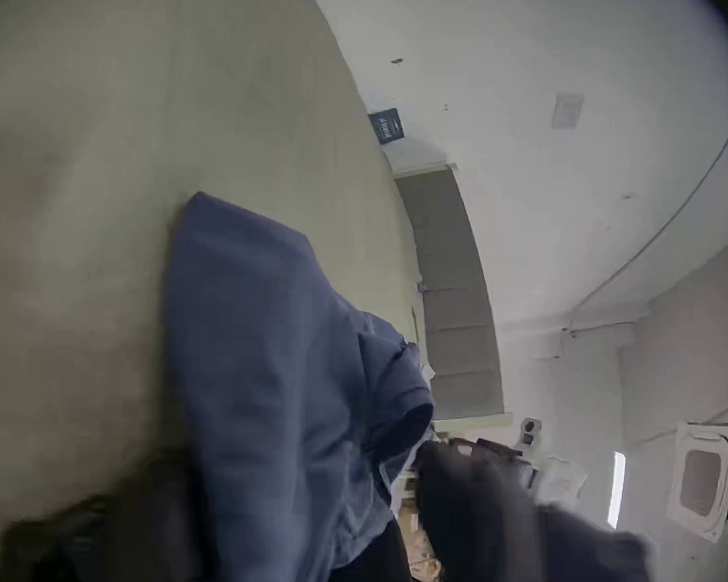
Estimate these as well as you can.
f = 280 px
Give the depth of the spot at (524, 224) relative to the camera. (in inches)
72.7 inches from the camera.
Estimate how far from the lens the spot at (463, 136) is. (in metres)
About 1.198 metres.
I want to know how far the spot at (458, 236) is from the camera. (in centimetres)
Roughly 113.9 centimetres.
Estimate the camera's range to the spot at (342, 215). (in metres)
Somewhere near 0.302 metres.
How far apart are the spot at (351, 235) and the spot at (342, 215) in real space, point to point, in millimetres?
Just about 32 millimetres.
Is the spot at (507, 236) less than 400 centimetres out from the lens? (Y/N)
Y
